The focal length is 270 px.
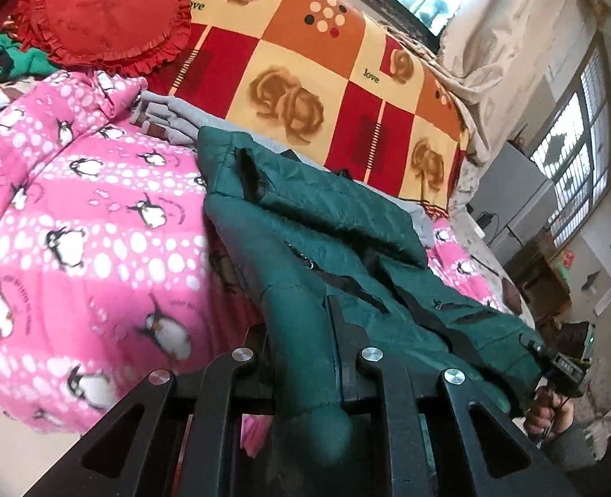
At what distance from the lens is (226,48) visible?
0.487 m

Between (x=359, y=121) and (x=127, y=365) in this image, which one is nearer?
(x=127, y=365)

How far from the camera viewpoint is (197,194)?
12.93 inches

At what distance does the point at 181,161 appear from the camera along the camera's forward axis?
1.271 ft

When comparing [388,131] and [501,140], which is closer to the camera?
[388,131]

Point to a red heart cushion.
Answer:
(104, 13)

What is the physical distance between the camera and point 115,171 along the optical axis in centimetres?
29.1

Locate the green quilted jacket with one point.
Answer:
(329,223)

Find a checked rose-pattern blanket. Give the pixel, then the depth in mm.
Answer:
(307, 60), 562 mm

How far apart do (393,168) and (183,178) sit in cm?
62.3

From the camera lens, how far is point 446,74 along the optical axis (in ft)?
2.581

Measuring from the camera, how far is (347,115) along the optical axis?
0.655 m

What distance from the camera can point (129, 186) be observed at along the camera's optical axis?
0.285 m

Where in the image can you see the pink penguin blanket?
(64,214)

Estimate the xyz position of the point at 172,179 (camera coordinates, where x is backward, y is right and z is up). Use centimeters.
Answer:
(-34.0, -18.6, 9.6)

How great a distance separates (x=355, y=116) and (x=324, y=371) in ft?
2.360

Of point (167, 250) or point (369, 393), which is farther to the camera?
point (167, 250)

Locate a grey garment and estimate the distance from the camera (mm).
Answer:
[175, 117], 415 mm

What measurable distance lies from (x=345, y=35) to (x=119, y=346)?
811mm

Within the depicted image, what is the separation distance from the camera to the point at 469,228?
0.997 meters

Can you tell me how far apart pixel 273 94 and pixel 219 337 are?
548 mm

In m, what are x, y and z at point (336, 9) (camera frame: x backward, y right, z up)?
(-0.531, 0.088, 0.658)
